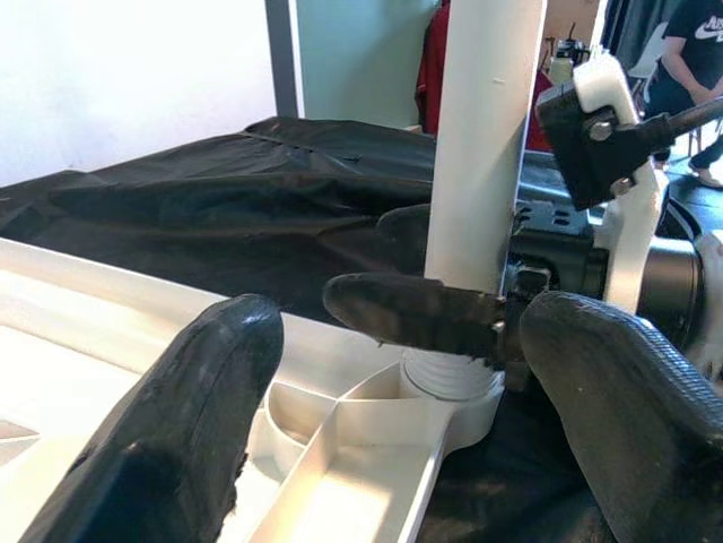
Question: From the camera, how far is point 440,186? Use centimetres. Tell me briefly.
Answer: Roughly 18.7 centimetres from the viewpoint.

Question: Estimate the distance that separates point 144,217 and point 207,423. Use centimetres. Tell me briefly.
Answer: Roughly 38.2 centimetres in a straight line.

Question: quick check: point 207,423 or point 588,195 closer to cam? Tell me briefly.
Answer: Point 207,423 is closest.

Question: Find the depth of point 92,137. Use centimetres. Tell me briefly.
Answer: Roughly 59.4 centimetres.

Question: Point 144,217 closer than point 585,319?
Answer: no

